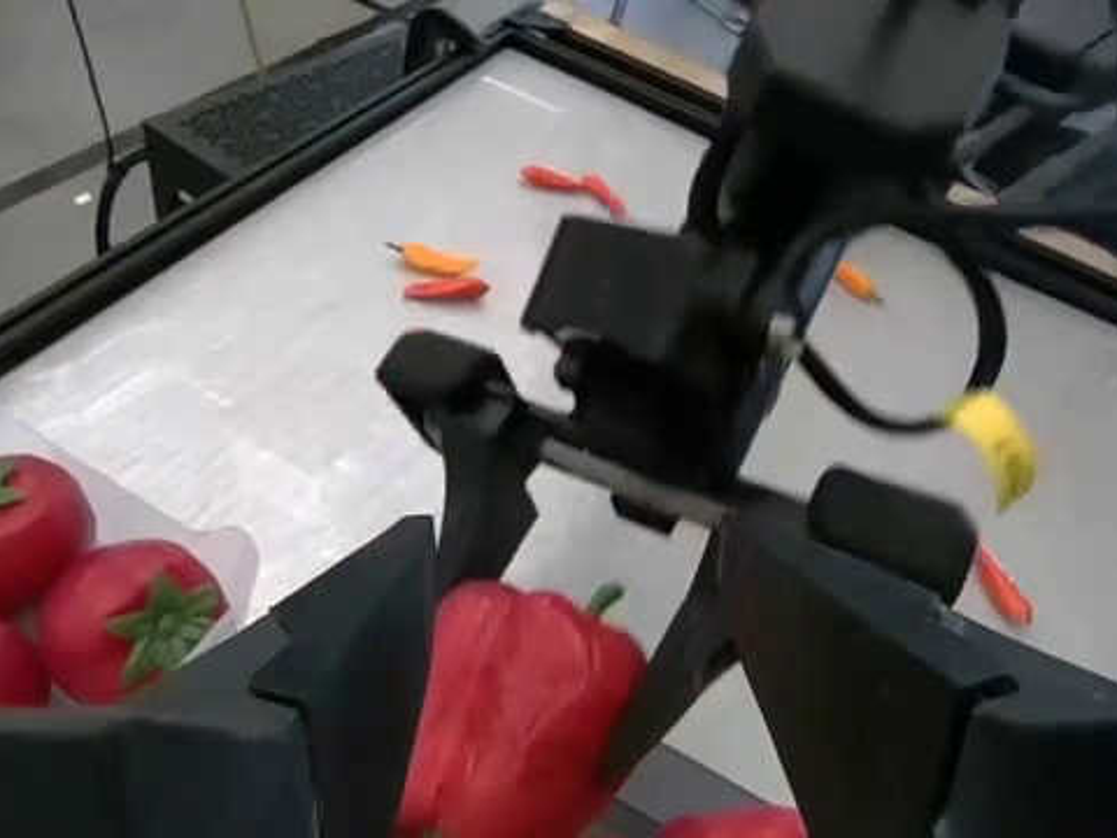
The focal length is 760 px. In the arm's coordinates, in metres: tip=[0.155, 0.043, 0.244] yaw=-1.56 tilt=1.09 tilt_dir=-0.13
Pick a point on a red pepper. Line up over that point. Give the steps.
Red pepper: at (536, 666)
Going straight down, the gripper lands at: (434, 782)
Gap right in the image ≈ 0.022 m
Gap up in the image ≈ 0.026 m
Image right, in the arm's axes = (cos(yaw), sin(yaw)) = (cos(-1.56), sin(-1.56)) = (0.011, -1.000)
Image up, in the arm's axes = (-sin(yaw), cos(yaw)) = (1.000, 0.011)
Move = gap right · image right + gap up · image up = 0.022 · (0.011, -1.000) + 0.026 · (1.000, 0.011) = (0.026, -0.022) m
Goal = tip + move = (0.155, 0.043) + (0.026, -0.022) = (0.181, 0.021) m
Distance to move = √(0.026² + (-0.022)²) = 0.034 m
Lined up before the move (within 0.02 m)? 0.034 ≥ 0.02, so no
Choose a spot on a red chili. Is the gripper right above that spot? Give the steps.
Red chili: at (459, 289)
Going straight down, the gripper lands at: (434, 782)
Gap right in the image ≈ 0.021 m
Gap up in the image ≈ 0.361 m
Image right, in the arm's axes = (cos(yaw), sin(yaw)) = (cos(-1.56), sin(-1.56)) = (0.011, -1.000)
Image up, in the arm's axes = (-sin(yaw), cos(yaw)) = (1.000, 0.011)
Move = gap right · image right + gap up · image up = 0.021 · (0.011, -1.000) + 0.361 · (1.000, 0.011) = (0.361, -0.017) m
Goal = tip + move = (0.155, 0.043) + (0.361, -0.017) = (0.516, 0.026) m
Distance to move = √(0.361² + (-0.017)²) = 0.361 m
Lined up (within 0.02 m)? 0.361 ≥ 0.02, so no
